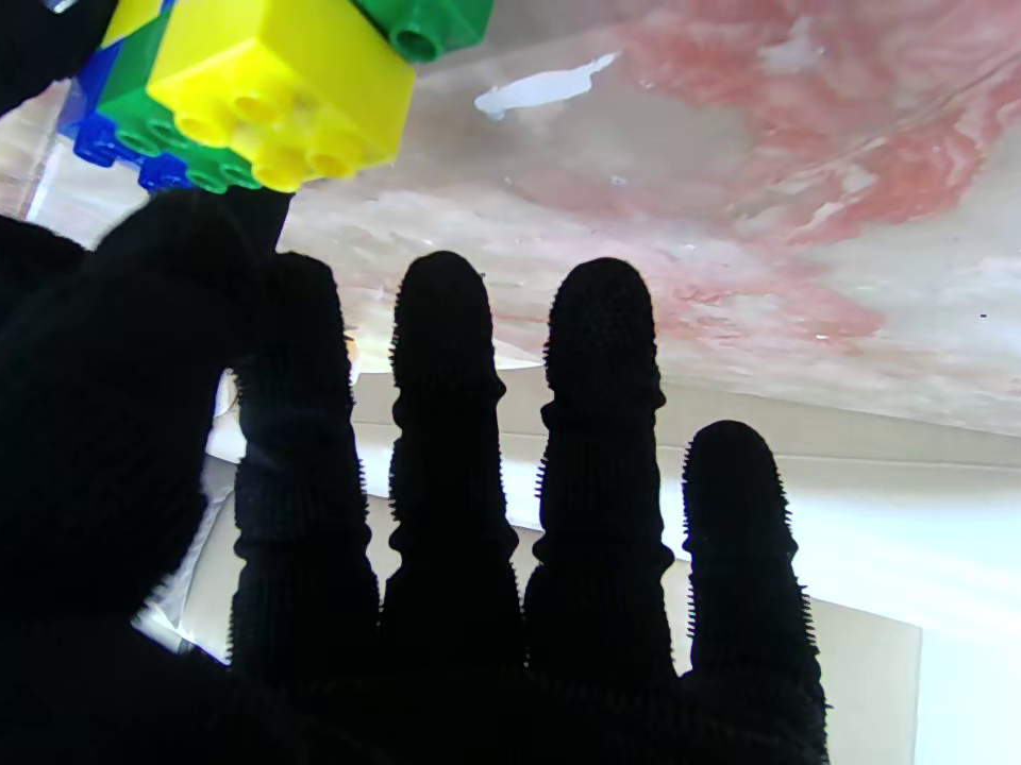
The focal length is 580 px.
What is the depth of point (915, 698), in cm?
31.8
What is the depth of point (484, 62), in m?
0.141
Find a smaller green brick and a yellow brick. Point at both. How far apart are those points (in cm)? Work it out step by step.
Smaller green brick: at (413, 33), depth ≈ 10.0 cm
Yellow brick: at (281, 78), depth ≈ 8.8 cm
Offset in the image plane ≈ 2.4 cm
Depth offset = 10.0 - 8.8 = 1.2 cm
Straight-line distance = sqrt(offset in the image plane^2 + depth offset^2) = sqrt(2.4^2 + 1.2^2) = 2.7 cm
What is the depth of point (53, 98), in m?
0.221
